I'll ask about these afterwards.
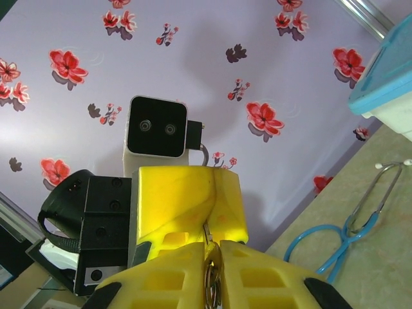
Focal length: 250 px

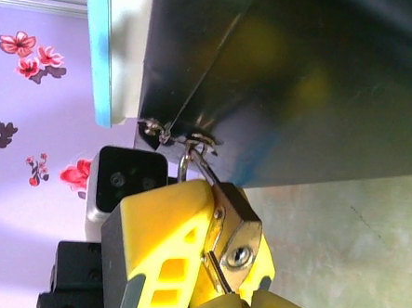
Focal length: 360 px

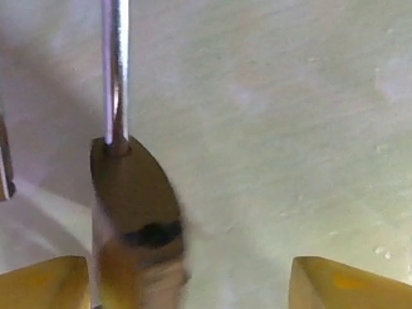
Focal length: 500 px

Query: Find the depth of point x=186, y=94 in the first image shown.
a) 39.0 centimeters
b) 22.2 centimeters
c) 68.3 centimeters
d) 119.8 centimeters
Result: c
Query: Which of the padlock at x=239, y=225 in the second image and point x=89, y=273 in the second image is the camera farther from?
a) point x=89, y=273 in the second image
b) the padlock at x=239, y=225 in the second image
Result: a
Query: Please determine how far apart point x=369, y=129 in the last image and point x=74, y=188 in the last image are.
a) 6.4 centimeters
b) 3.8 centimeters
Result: a
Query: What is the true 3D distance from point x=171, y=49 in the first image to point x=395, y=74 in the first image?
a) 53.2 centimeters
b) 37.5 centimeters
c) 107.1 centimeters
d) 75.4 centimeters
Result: a
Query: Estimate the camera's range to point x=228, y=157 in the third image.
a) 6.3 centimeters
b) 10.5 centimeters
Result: b
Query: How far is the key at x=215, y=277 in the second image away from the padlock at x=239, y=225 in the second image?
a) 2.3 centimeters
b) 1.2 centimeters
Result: a
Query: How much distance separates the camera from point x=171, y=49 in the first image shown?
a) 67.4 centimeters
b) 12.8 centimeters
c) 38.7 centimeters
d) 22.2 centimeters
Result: a
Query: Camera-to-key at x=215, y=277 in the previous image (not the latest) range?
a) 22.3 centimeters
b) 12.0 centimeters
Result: b
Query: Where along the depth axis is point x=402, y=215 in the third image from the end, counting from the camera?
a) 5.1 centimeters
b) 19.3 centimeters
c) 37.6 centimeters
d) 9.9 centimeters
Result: c
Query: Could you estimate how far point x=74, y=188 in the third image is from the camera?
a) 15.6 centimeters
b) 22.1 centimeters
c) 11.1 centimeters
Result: c
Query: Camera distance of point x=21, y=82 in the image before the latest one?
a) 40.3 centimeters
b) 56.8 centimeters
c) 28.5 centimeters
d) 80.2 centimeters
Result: d
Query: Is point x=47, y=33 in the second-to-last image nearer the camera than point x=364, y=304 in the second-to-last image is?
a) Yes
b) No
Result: b
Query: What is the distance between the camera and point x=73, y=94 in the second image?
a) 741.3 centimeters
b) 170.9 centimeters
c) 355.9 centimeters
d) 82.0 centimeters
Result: d
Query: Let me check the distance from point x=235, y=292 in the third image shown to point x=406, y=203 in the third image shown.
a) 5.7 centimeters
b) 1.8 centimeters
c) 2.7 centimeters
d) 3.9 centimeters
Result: d
